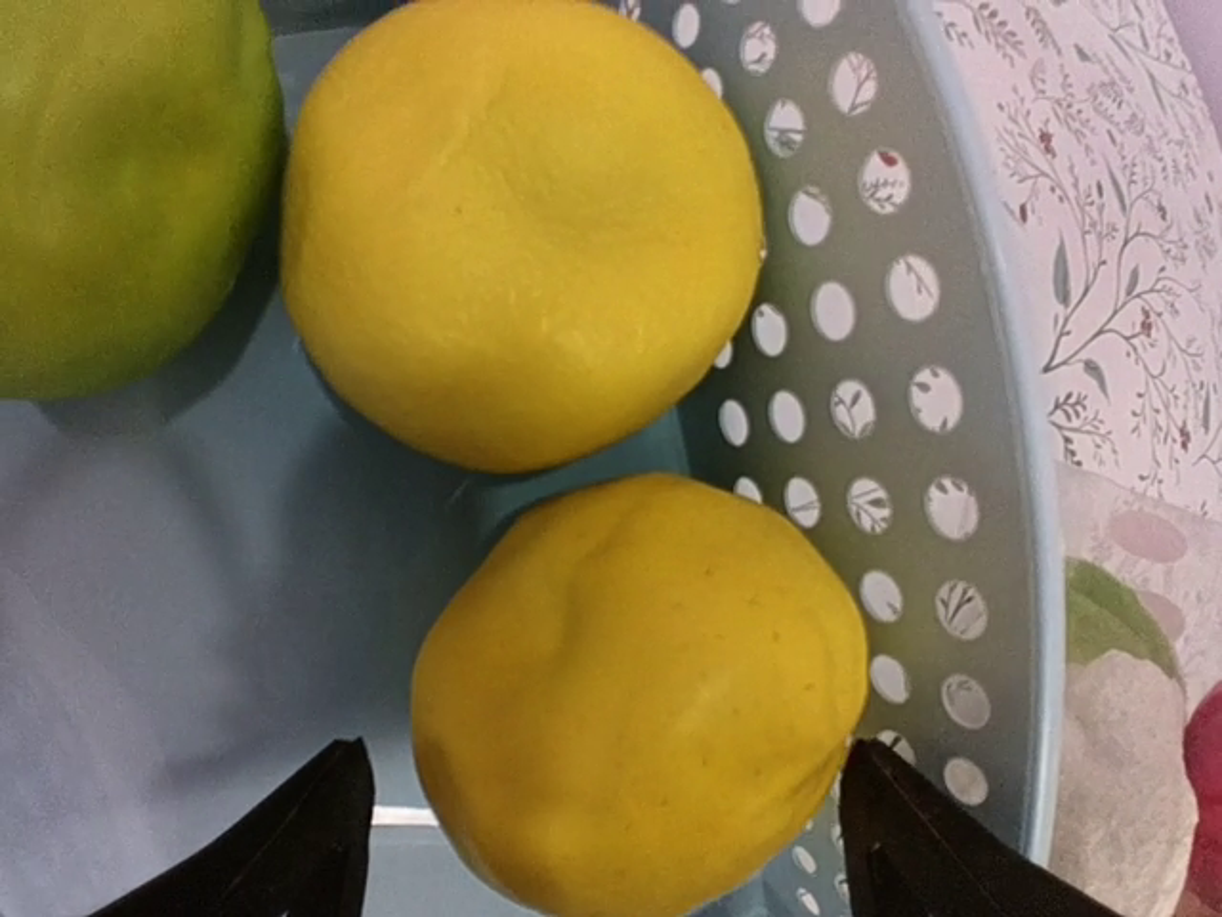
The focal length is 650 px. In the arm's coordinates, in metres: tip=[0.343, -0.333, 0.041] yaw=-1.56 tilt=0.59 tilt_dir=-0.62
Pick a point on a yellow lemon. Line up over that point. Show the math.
Yellow lemon: at (640, 652)
Spot straight below the gripper: (606, 779)
Gap right in the picture ≈ -0.004 m
Gap up in the picture ≈ 0.027 m
Picture right, in the arm's axes = (cos(yaw), sin(yaw)) = (cos(-1.56), sin(-1.56)) = (0.011, -1.000)
Picture up, in the arm's axes = (-sin(yaw), cos(yaw)) = (1.000, 0.011)
Move = gap right · picture right + gap up · picture up = -0.004 · (0.011, -1.000) + 0.027 · (1.000, 0.011) = (0.027, 0.004) m
New position = tip + move = (0.343, -0.333) + (0.027, 0.004) = (0.370, -0.329) m
Length of the move = √(0.027² + 0.004²) = 0.027 m
Lined up before the move (within 0.02 m)? 0.027 ≥ 0.02, so no
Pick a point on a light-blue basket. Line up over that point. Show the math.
Light-blue basket: at (898, 383)
Spot straight below the gripper: (606, 779)
Gap right in the picture ≈ 0.033 m
Gap up in the picture ≈ 0.061 m
Picture right, in the arm's axes = (cos(yaw), sin(yaw)) = (cos(-1.56), sin(-1.56)) = (0.011, -1.000)
Picture up, in the arm's axes = (-sin(yaw), cos(yaw)) = (1.000, 0.011)
Move = gap right · picture right + gap up · picture up = 0.033 · (0.011, -1.000) + 0.061 · (1.000, 0.011) = (0.061, -0.032) m
New position = tip + move = (0.343, -0.333) + (0.061, -0.032) = (0.404, -0.365) m
Length of the move = √(0.061² + (-0.032)²) = 0.069 m
Lined up before the move (within 0.02 m)? 0.069 ≥ 0.02, so no
